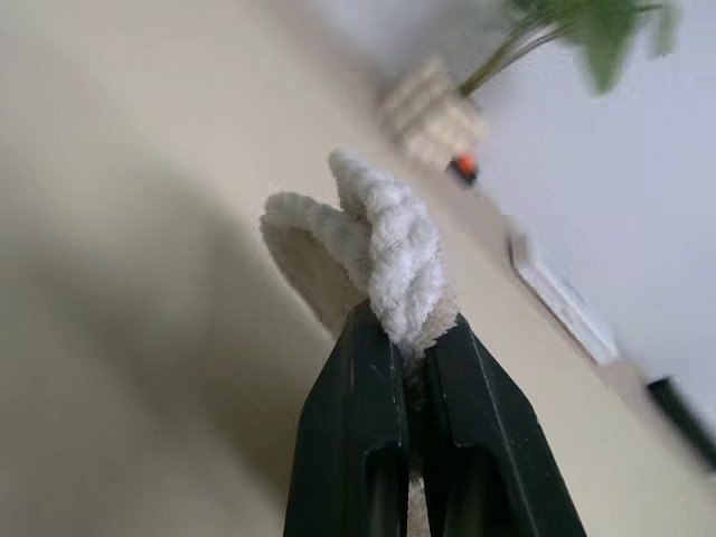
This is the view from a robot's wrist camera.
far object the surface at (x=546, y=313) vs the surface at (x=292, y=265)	The surface at (x=546, y=313)
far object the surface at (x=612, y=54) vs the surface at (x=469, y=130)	The surface at (x=469, y=130)
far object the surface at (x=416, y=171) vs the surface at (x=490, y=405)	The surface at (x=416, y=171)
